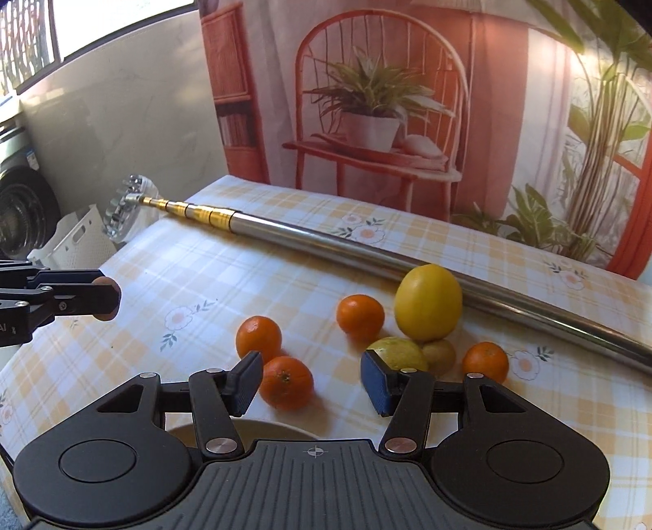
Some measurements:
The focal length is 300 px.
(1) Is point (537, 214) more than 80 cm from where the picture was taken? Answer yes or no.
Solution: No
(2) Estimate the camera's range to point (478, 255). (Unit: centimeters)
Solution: I'd say 31.6 cm.
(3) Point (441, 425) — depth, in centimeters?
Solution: Looks like 18.2 cm.
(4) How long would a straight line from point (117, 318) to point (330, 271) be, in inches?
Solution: Just about 9.5 in.
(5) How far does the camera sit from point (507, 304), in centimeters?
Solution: Maybe 22.7 cm.
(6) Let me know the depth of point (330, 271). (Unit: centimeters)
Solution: Its depth is about 31.1 cm.
